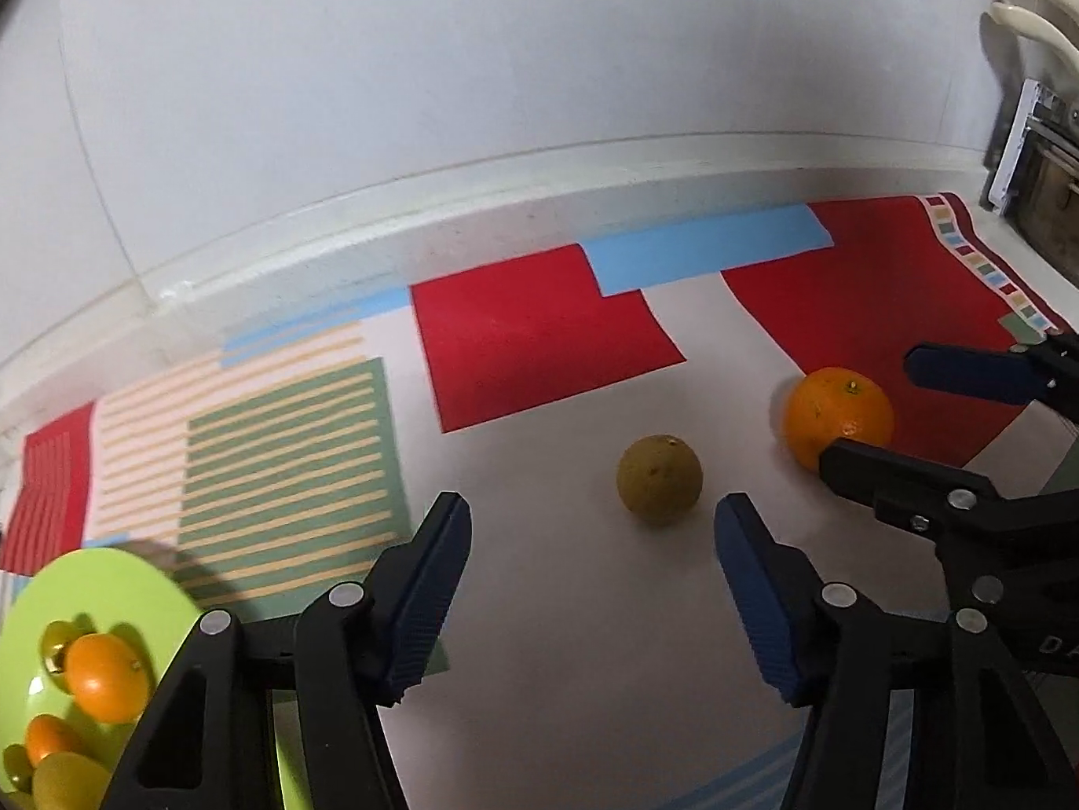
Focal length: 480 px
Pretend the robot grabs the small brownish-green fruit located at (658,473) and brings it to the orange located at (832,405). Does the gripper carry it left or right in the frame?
Right.

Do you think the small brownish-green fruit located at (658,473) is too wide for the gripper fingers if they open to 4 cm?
No.

